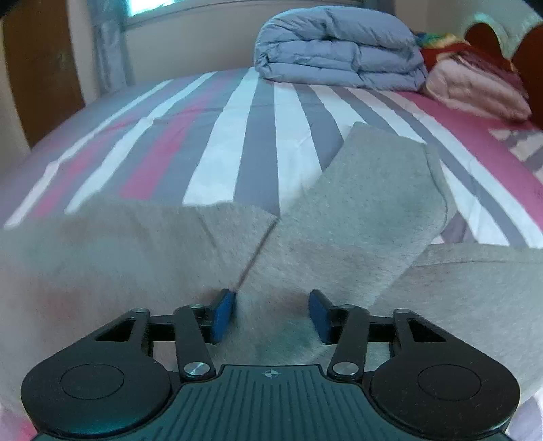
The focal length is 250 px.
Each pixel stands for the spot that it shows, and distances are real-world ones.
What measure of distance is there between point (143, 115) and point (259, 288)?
54.3 centimetres

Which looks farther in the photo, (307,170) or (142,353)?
(307,170)

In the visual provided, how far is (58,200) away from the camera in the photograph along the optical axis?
25.1 centimetres

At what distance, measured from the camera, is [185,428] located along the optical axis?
0.114 feet

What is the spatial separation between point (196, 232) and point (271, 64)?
67.7cm

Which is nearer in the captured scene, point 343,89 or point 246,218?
point 246,218

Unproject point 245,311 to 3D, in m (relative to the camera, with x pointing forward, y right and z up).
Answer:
(0.135, -0.015, -0.045)

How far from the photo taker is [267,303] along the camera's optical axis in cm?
13.7

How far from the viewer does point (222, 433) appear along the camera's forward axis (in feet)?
0.116

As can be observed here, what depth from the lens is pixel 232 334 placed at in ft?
0.418

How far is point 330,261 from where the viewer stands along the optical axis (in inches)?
6.03

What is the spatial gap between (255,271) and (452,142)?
471 millimetres

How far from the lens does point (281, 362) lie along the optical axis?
116 mm

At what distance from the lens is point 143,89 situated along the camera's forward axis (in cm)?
79.7

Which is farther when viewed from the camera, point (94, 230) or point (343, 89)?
point (343, 89)

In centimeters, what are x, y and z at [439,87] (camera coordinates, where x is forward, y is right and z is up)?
(58.6, 54.2, 47.0)

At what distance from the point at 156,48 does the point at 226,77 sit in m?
0.963

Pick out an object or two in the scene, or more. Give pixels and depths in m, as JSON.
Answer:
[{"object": "striped bedspread", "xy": [238, 129], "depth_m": 0.371}]
